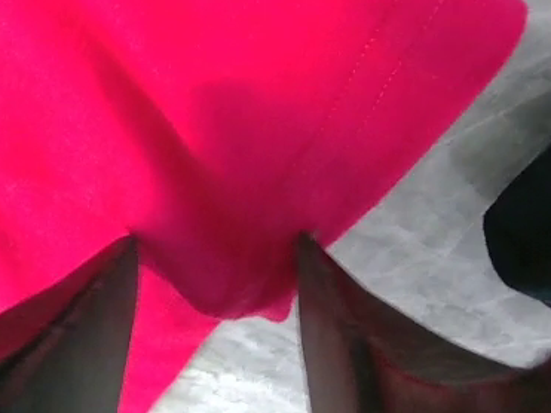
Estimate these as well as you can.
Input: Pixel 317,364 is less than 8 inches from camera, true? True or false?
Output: true
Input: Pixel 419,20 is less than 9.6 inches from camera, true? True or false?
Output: true
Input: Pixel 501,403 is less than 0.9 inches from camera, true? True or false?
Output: false
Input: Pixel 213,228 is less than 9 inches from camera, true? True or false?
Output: true
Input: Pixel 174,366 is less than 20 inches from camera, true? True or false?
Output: true
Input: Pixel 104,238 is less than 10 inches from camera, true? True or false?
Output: true
